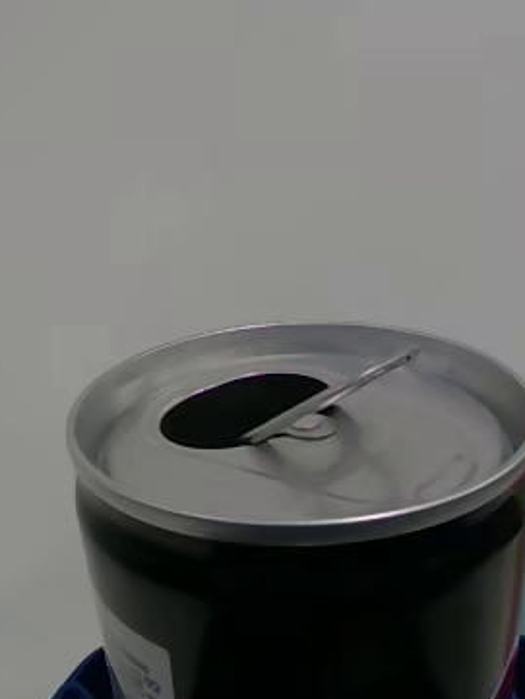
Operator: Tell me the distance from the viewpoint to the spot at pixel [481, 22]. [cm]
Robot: 40.7
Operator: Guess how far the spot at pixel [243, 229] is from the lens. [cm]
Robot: 40.5
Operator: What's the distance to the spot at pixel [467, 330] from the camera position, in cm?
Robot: 44.8
